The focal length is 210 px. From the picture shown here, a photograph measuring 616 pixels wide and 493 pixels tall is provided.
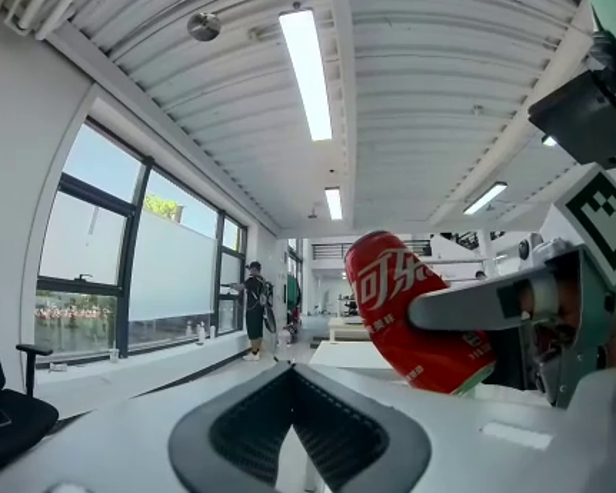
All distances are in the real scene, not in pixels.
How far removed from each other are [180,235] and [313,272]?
3.218m

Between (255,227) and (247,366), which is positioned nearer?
(247,366)

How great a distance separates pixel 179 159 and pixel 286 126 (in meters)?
1.256

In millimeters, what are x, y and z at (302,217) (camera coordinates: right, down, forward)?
(-123, -633, 4737)

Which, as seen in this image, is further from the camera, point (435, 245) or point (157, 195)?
point (435, 245)

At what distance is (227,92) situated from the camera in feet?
5.448

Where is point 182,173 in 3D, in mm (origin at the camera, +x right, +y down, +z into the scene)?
(-1533, -929, 2356)

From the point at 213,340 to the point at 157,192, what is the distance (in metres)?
2.154

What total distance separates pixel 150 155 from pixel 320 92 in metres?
1.887

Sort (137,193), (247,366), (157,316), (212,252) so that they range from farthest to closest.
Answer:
(212,252)
(247,366)
(157,316)
(137,193)

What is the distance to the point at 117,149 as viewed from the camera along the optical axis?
1.597 m

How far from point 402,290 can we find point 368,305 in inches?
1.12

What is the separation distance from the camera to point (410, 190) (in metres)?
3.434

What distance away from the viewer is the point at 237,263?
3998mm

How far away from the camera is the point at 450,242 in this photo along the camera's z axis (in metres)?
4.750

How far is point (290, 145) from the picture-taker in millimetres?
2455

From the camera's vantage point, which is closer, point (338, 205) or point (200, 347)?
point (200, 347)

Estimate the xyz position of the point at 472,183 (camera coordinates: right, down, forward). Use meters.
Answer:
(2.490, -0.974, 2.851)

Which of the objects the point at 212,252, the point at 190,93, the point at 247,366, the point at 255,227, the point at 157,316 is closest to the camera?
the point at 190,93

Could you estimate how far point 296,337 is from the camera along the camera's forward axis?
4.382m

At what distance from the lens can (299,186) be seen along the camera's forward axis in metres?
3.426

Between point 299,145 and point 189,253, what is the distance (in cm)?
200.5

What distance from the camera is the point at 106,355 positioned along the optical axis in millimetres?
1313
